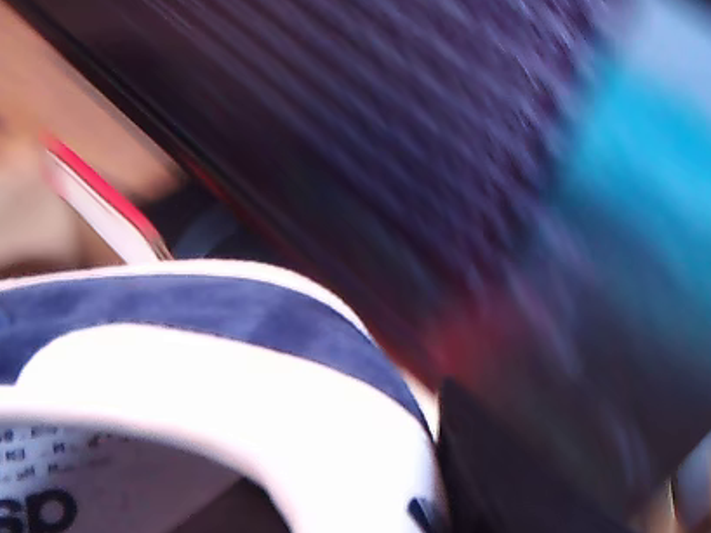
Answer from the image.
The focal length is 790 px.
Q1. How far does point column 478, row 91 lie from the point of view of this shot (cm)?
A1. 28.2

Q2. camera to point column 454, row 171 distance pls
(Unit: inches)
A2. 12.1

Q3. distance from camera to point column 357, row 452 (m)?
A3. 0.081

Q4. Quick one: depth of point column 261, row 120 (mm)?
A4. 377

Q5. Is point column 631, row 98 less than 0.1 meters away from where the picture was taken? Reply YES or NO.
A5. NO

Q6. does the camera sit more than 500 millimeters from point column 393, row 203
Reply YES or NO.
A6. NO

